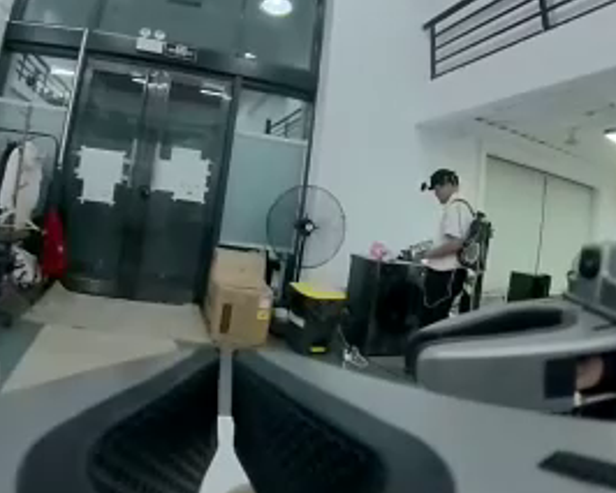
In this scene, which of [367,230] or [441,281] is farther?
[367,230]

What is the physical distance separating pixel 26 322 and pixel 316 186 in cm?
290.4

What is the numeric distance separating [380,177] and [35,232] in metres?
3.594

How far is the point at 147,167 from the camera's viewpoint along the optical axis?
3.220 meters

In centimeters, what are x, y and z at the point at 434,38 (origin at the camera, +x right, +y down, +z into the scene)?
(170.2, -253.3, 394.5)

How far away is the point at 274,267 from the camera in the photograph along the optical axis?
3872 mm

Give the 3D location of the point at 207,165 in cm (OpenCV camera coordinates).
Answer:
(-104.0, -84.1, 347.4)

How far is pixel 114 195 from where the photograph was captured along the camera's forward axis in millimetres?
3114

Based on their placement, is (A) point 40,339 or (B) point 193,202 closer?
(A) point 40,339

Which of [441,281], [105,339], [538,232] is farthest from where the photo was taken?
[538,232]

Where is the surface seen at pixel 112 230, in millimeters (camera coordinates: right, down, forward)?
(-1939, -116, 3143)

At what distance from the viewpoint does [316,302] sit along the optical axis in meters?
2.899

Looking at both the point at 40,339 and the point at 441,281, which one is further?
the point at 441,281

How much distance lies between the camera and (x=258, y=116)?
368.9 cm

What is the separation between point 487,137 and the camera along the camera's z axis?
4.578 metres

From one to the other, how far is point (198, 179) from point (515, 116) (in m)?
3.893

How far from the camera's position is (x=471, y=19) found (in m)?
3.379

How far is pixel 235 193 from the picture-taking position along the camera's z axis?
3.638m

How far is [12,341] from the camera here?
5.943 ft

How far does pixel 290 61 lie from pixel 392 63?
48.54 inches

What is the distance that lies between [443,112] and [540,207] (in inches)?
107.46

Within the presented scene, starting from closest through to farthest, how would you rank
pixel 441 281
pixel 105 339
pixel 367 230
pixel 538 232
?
pixel 105 339 → pixel 441 281 → pixel 367 230 → pixel 538 232

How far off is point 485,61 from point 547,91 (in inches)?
30.74
